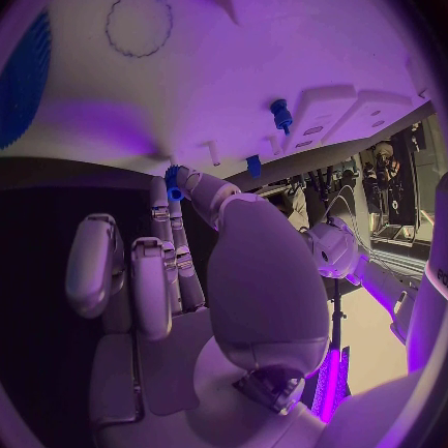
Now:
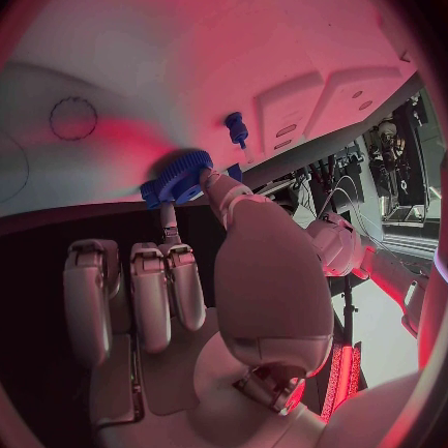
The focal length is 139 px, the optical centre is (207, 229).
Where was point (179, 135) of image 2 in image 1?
[229, 104]
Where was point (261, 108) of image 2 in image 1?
[305, 102]
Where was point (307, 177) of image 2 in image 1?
[303, 185]
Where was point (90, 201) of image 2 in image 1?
[104, 162]
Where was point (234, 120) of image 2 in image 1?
[281, 107]
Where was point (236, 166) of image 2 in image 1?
[255, 157]
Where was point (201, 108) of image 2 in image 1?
[260, 83]
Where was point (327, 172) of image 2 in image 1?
[324, 181]
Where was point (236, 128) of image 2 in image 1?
[282, 115]
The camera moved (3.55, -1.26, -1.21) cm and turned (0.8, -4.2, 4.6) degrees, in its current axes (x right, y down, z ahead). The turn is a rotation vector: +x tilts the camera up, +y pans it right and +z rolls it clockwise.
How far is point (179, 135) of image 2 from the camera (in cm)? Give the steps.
Same point in image 1: (229, 104)
Lens distortion: too large to triangulate
Estimated depth ≈ 9.1 cm
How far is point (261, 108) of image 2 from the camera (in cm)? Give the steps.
Same point in image 1: (305, 102)
Lens distortion: too large to triangulate
Estimated depth ≈ 8.1 cm
